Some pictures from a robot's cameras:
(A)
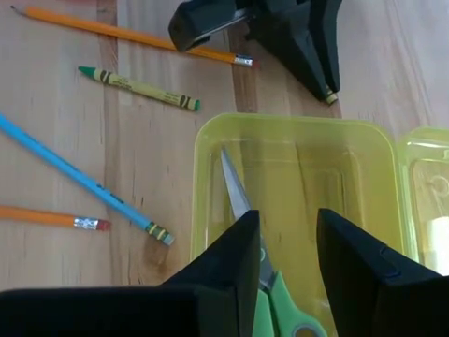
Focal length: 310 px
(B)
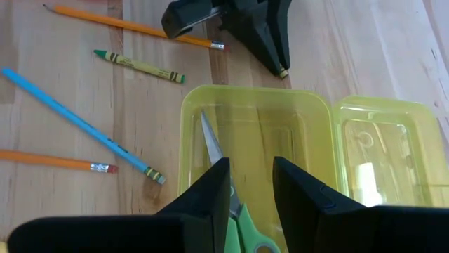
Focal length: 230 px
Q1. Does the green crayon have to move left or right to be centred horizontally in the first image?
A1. right

